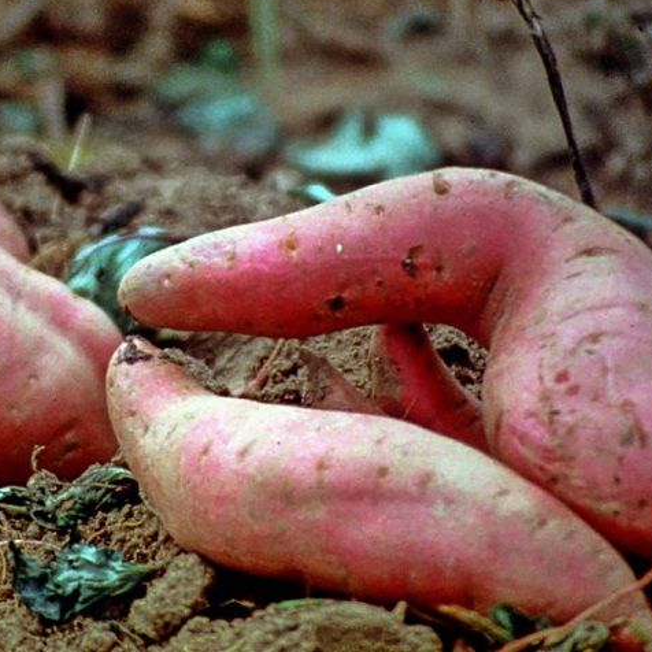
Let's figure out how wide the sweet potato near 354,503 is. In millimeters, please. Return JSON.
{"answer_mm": 55}

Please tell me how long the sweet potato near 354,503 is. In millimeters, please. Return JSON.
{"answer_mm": 173}

